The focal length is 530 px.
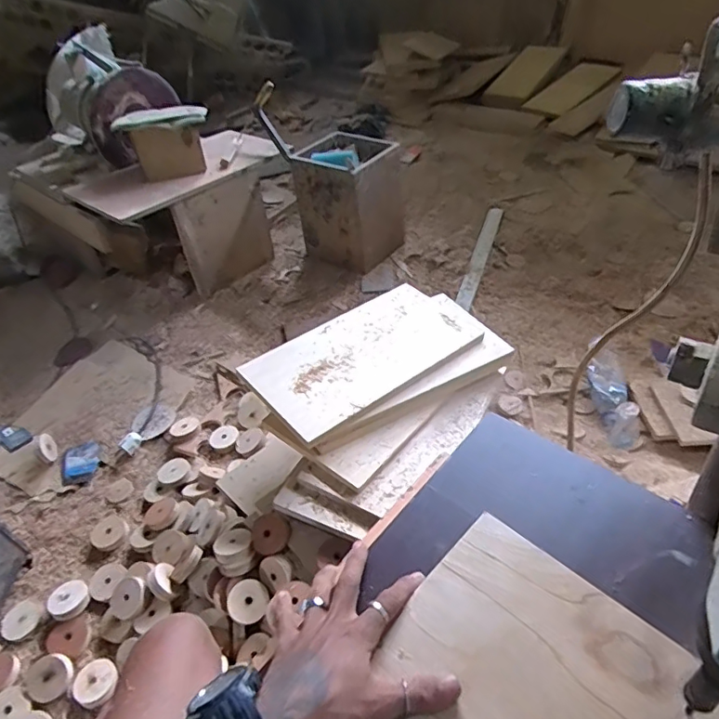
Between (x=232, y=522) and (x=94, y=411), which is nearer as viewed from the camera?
(x=232, y=522)

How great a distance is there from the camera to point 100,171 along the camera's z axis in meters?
1.602

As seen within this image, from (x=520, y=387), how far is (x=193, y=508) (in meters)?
0.760

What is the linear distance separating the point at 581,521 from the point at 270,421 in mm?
592

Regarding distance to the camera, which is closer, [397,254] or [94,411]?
[94,411]

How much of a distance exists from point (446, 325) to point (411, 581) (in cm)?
69.8

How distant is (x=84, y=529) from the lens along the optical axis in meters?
1.070

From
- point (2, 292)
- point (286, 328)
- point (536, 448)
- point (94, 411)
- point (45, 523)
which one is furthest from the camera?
point (2, 292)

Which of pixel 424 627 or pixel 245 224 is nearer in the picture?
pixel 424 627

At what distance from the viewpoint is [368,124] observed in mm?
2602

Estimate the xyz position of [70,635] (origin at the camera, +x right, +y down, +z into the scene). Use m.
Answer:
(-0.492, 0.470, 0.900)

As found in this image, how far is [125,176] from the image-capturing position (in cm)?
163.0

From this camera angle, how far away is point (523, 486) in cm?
51.1

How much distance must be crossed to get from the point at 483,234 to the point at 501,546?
1377mm

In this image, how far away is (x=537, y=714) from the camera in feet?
1.192

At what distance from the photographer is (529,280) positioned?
4.978ft

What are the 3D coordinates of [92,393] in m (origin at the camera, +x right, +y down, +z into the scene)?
(-0.685, 0.087, 1.357)

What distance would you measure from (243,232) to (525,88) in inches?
69.40

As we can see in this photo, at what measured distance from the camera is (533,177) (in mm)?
2011

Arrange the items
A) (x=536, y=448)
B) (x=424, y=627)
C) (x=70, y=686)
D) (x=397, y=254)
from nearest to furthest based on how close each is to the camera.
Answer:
(x=424, y=627) < (x=536, y=448) < (x=70, y=686) < (x=397, y=254)

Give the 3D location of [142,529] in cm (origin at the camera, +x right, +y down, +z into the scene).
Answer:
(-41.9, 32.9, 102.2)

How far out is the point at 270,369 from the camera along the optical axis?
3.135ft

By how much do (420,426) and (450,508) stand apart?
43.4cm
